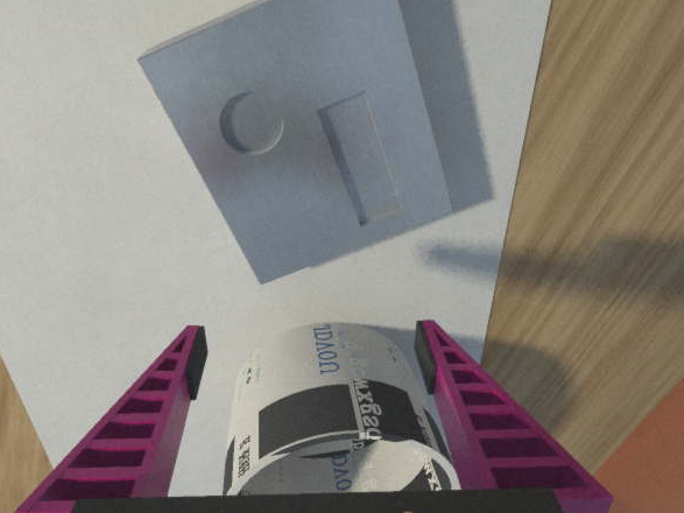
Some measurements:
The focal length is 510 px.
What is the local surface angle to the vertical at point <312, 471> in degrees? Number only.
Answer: 4
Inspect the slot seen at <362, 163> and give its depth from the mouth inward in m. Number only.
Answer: 0.004
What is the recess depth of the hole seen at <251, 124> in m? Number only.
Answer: 0.004
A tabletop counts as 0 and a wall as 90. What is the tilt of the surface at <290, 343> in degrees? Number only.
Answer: 85
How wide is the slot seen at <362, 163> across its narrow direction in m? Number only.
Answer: 0.018
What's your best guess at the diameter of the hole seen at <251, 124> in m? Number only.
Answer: 0.023
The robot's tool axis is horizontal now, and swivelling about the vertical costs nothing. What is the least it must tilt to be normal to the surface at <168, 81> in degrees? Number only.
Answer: 90
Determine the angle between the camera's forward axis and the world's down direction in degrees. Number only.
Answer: 33
